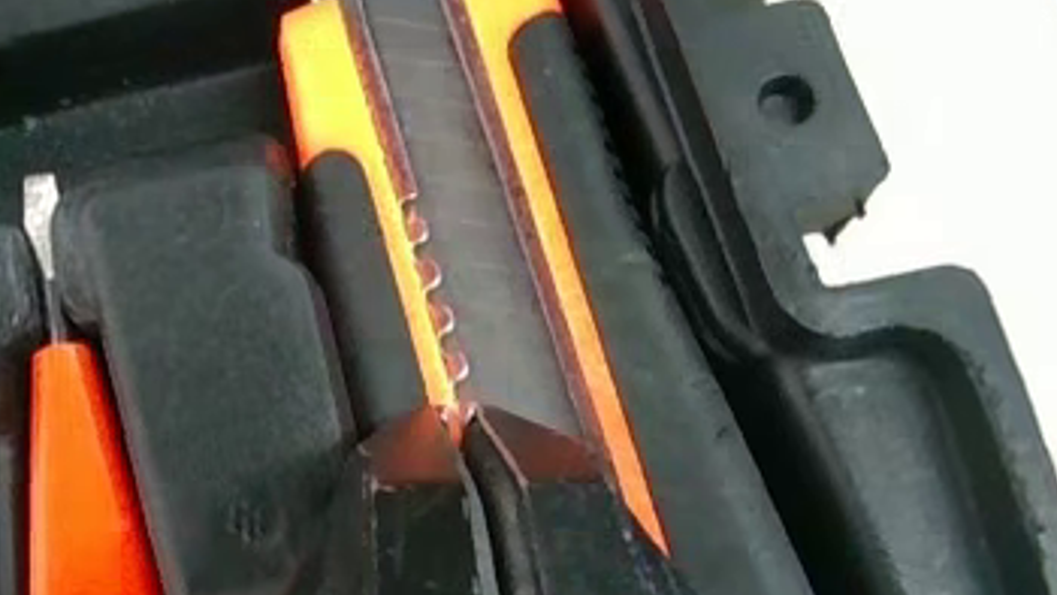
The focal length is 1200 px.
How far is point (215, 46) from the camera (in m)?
0.13
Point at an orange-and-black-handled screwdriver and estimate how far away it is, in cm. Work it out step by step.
Position in the image: (439, 98)
Edge pixels: (318, 242), (598, 169)
Apparent size = √((598 − 318)² + (242 − 169)²) = 289 px
Physical size ≈ 2.6 cm
Distance from the camera = focal length × physical size ÷ apparent size = 1200 × 2.6 ÷ 289 = 10.8 cm
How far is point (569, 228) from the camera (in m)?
0.10
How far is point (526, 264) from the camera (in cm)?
10.6
